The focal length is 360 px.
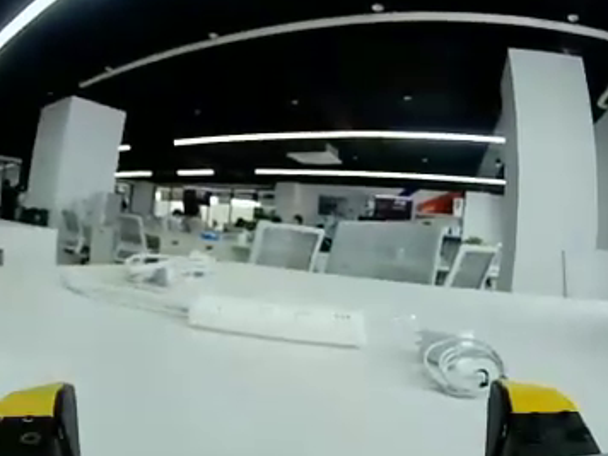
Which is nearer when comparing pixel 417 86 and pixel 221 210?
pixel 417 86

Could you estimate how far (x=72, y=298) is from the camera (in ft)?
1.482

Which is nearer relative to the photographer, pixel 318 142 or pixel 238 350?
pixel 238 350

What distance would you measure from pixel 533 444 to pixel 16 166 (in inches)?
261.80

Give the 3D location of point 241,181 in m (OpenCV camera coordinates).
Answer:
(-0.888, -0.662, 5.094)

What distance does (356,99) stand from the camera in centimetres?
427.5

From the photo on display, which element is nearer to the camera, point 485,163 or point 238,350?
point 238,350

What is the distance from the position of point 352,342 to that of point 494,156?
5127 mm

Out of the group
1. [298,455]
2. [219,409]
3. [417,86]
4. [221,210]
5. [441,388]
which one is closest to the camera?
[298,455]

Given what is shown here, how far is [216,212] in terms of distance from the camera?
505.7 cm

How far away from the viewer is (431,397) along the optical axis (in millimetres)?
273

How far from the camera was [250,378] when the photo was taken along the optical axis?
0.940ft

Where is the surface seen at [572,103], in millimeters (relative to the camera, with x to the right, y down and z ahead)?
(2420, -1111, 2428)

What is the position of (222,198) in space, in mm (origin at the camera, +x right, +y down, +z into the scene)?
(-1159, -419, 5083)

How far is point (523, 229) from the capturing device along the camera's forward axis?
2617 mm

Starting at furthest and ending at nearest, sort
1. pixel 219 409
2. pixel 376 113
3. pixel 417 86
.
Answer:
pixel 376 113
pixel 417 86
pixel 219 409

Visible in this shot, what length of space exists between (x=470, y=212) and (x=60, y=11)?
5562 mm

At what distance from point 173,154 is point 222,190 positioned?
1015 millimetres

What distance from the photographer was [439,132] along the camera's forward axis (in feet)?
14.764

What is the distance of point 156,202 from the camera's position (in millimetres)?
5081

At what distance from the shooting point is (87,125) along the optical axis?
433.2 centimetres

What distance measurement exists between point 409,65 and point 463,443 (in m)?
3.857

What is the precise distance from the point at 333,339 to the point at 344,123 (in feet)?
15.622
